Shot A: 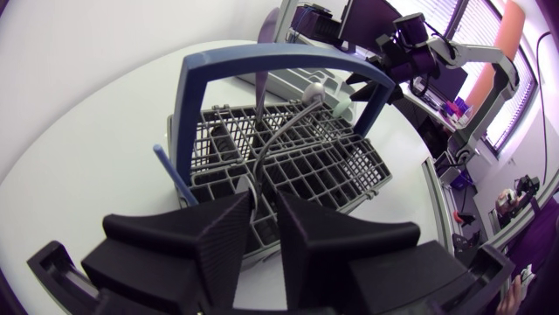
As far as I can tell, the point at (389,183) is 385 millimetres from the camera.
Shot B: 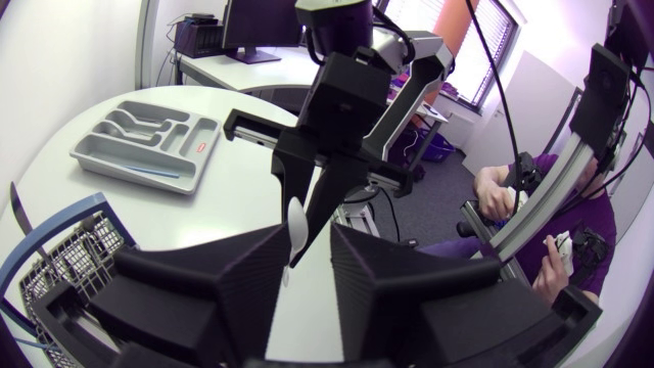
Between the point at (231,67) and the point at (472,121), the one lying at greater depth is the point at (472,121).
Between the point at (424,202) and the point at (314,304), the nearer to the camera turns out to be the point at (314,304).
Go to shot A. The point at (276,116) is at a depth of 220 millimetres.
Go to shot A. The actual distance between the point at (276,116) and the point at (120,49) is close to 460 millimetres.
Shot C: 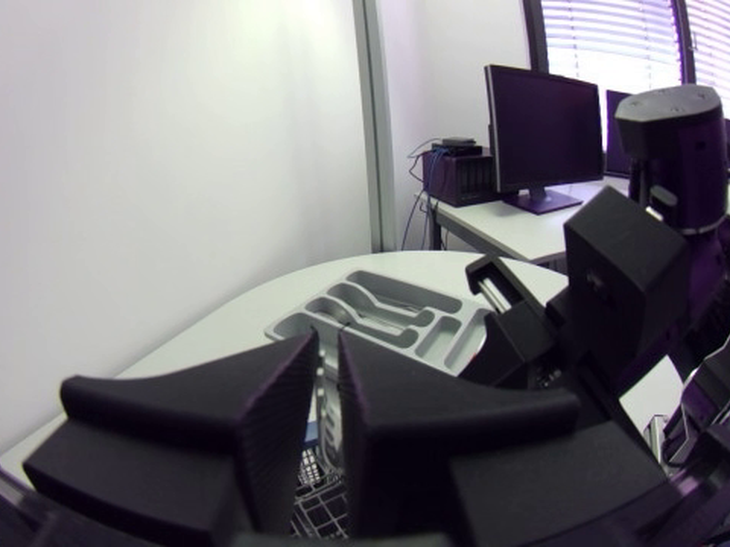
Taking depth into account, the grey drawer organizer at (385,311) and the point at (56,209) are 644 millimetres apart.
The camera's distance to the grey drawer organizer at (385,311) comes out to 680 millimetres.
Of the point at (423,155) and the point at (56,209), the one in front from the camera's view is the point at (56,209).
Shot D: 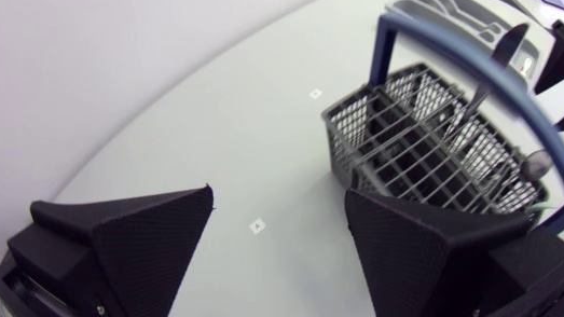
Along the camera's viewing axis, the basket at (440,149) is 183 millimetres out.
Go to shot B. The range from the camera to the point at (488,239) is 508 millimetres.
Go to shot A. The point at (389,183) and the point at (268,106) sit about 342 millimetres from each other.
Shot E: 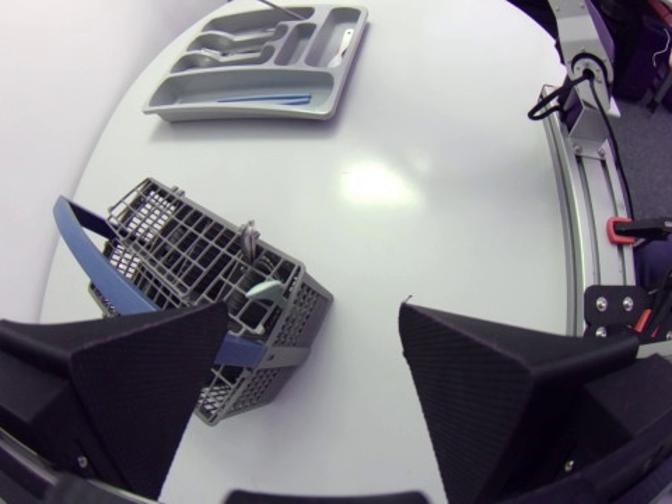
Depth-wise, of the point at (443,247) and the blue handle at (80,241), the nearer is the blue handle at (80,241).
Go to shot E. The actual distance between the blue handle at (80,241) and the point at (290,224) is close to 247 millimetres.
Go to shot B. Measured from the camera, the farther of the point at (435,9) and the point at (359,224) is the point at (435,9).
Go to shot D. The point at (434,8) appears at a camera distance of 423 millimetres.
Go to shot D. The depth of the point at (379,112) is 229 millimetres.
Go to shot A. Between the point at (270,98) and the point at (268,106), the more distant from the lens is the point at (270,98).
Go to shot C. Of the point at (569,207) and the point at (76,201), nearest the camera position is the point at (76,201).
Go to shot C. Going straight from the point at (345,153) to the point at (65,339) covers 1019 millimetres.
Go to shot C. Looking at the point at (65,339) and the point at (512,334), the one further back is the point at (65,339).
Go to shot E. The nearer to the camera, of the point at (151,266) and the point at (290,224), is the point at (151,266).
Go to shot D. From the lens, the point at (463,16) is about 410 millimetres away.
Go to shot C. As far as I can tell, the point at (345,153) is 1157 millimetres from the camera.
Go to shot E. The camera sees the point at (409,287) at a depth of 325 millimetres.
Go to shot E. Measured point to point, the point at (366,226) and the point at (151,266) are 229 millimetres apart.
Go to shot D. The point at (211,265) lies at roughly 293 millimetres from the camera.
